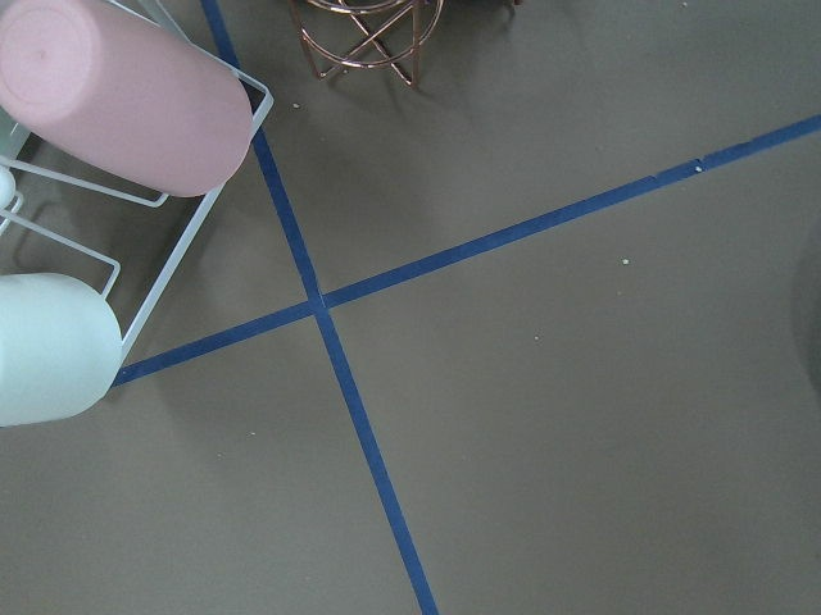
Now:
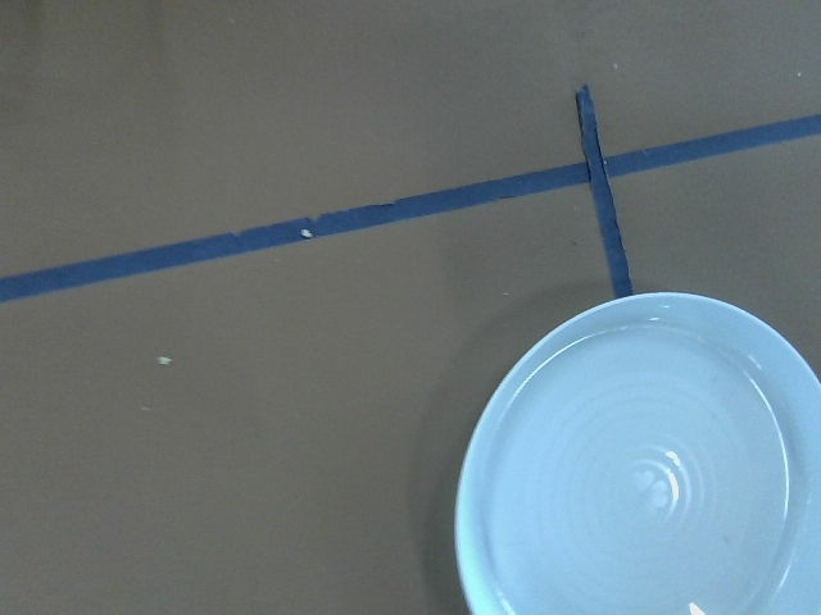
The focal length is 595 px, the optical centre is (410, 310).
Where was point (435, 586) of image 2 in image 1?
[815, 390]
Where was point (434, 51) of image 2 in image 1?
[763, 35]
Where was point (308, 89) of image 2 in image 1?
[686, 75]
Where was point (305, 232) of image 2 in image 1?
[698, 168]
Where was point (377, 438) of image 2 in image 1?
[763, 297]
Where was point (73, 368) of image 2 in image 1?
[570, 272]
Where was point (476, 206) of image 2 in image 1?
[807, 135]
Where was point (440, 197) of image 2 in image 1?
[782, 132]
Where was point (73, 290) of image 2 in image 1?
[564, 224]
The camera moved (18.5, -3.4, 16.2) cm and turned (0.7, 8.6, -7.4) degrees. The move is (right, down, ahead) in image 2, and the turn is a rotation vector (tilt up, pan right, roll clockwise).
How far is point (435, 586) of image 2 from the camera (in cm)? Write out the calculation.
Same point in image 1: (815, 390)
Lens distortion: small
Without the rotation = (815, 390) rotated by (-0.7, -8.6, 7.4) degrees = (684, 433)
Shift in x = 684 - 435 = 249 px
Pixels from centre = 684 - 410 = 274 px
Depth = (focal length * move right - pixels from centre * move ahead) / shift = (595 * 18.5 - 274 * 16.2) / 249 = (11007.5 - 4438.8) / 249 = 6568.7 / 249 = 26.4 cm
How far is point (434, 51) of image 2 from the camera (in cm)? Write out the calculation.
Same point in image 1: (763, 35)
Lens distortion: small
Without the rotation = (763, 35) rotated by (-0.7, -8.6, 7.4) degrees = (679, 102)
Shift in x = 679 - 434 = 245 px
Pixels from centre = 679 - 410 = 269 px
Depth = (focal length * move right - pixels from centre * move ahead) / shift = (595 * 18.5 - 269 * 16.2) / 245 = (11007.5 - 4357.8) / 245 = 6649.7 / 245 = 27.1 cm
